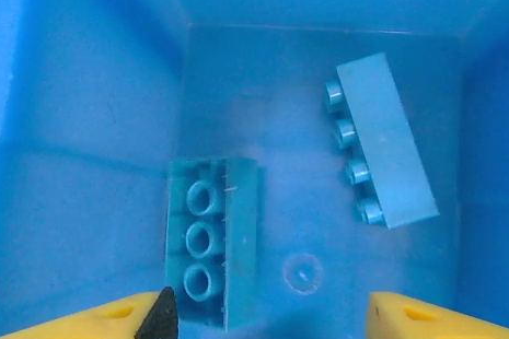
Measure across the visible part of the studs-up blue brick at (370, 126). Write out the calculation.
Real size ≈ 6.2 cm
Opposite edges: (350, 63), (402, 224)
Size in the image = √((402 - 350)² + (224 - 63)²) = 169 px
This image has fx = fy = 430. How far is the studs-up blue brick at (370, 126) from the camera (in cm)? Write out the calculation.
Distance from the camera = focal length · real size / size in the image = 430 · 6.2 / 169 = 15.8 cm
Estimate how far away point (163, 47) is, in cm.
17.2
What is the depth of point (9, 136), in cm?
9.2
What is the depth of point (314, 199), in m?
0.19
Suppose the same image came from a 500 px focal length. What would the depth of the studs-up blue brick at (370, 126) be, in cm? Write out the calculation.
Distance from the camera = focal length · real size / size in the image = 500 · 6.2 / 169 = 18.3 cm
